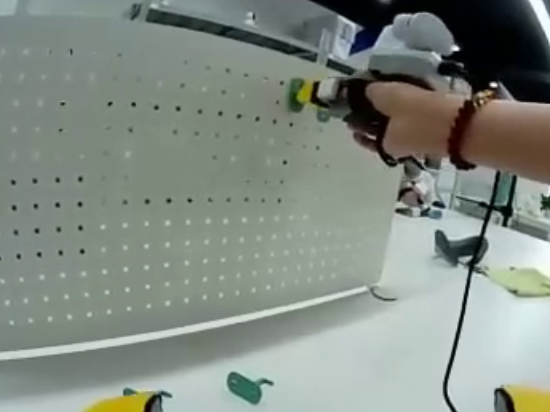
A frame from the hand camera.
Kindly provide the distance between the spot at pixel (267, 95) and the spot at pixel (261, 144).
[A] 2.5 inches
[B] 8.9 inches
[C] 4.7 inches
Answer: A
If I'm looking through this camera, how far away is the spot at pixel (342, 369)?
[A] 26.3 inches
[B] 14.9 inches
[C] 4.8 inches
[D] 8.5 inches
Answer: B
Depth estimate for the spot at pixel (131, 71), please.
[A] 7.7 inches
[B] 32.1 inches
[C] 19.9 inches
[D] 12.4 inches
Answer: D
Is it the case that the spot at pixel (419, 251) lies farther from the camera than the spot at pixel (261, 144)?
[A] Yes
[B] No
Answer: A
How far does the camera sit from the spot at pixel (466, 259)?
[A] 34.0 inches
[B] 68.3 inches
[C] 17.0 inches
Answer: A
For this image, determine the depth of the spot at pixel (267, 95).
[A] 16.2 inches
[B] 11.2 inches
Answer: A
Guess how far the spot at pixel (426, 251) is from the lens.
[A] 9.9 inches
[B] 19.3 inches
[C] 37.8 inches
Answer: C
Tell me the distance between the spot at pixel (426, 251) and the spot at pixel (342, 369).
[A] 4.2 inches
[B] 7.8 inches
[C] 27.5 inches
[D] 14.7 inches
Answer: C
